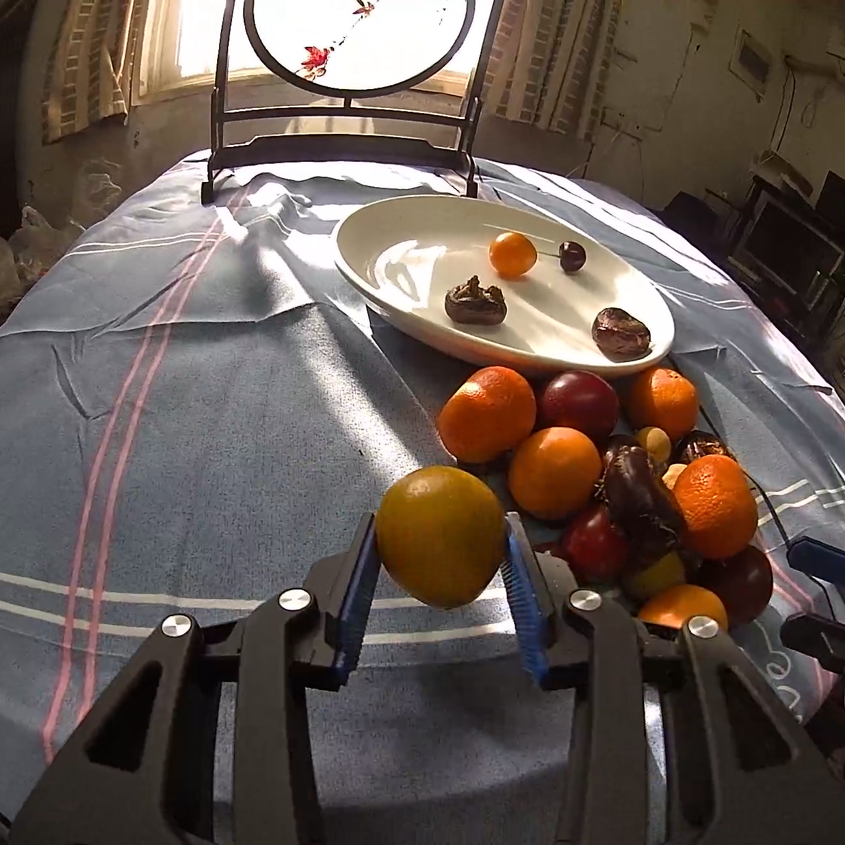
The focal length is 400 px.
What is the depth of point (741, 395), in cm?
27.2
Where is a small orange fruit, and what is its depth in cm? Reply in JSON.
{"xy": [513, 254], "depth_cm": 28.0}
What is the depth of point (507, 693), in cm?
10.9
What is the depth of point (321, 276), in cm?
26.0
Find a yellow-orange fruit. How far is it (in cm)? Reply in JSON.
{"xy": [439, 533], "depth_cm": 9.8}
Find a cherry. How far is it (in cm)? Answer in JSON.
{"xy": [571, 256], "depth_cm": 31.7}
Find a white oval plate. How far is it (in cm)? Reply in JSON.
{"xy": [416, 220], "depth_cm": 31.6}
